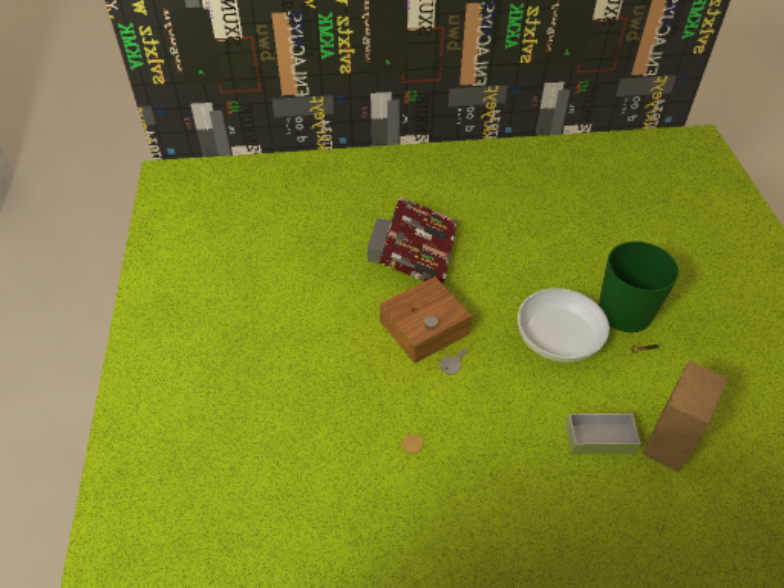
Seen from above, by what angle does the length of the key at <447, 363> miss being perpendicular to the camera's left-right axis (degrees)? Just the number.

32

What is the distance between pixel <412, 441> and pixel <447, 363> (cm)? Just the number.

10.9

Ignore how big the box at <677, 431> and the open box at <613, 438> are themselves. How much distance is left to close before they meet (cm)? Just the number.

0.6

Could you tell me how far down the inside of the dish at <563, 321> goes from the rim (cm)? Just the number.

2.1

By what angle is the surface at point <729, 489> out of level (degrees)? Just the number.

0

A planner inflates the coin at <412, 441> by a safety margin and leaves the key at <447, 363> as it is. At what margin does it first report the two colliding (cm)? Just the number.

8.7

